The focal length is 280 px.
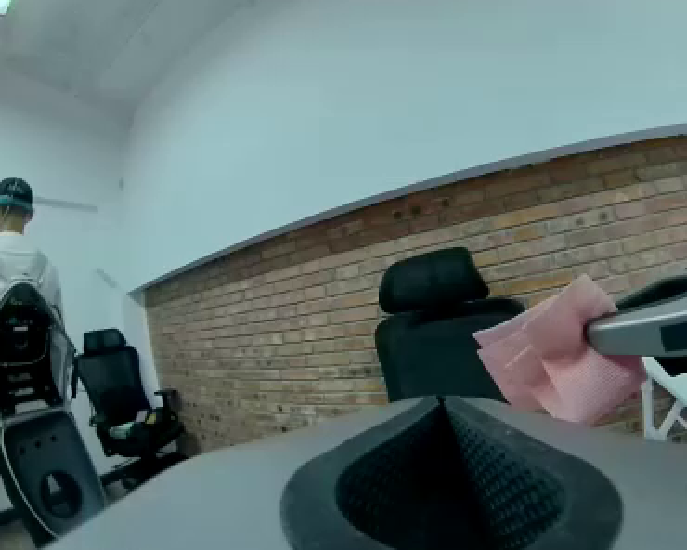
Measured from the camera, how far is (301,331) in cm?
132.0

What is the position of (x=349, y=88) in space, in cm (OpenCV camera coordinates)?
(-1.5, -80.1, 109.9)

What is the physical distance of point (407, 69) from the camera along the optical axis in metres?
0.960

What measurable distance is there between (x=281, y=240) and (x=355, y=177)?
1.739 feet

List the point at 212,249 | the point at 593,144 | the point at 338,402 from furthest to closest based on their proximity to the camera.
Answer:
the point at 212,249 > the point at 338,402 > the point at 593,144

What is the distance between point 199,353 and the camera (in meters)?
1.765

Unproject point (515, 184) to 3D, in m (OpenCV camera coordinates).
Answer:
(0.603, -0.334, 0.847)

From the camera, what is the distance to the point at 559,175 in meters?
0.757

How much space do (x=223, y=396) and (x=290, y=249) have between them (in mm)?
977

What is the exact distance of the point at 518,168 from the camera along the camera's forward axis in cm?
84.0

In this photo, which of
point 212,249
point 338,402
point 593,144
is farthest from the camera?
point 212,249

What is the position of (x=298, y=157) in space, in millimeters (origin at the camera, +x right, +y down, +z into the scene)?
(-217, -511, 1220)

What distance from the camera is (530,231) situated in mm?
815

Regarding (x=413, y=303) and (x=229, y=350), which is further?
(x=229, y=350)

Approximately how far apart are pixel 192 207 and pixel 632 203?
6.948ft

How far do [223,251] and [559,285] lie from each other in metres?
1.507

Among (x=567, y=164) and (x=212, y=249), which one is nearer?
(x=567, y=164)

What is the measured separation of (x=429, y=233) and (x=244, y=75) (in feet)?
4.859

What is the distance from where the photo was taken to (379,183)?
101.7 centimetres

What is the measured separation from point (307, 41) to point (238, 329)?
154.1 cm

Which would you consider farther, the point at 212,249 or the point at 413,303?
the point at 212,249

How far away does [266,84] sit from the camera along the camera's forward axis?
1387 mm

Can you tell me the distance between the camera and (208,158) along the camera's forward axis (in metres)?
1.580
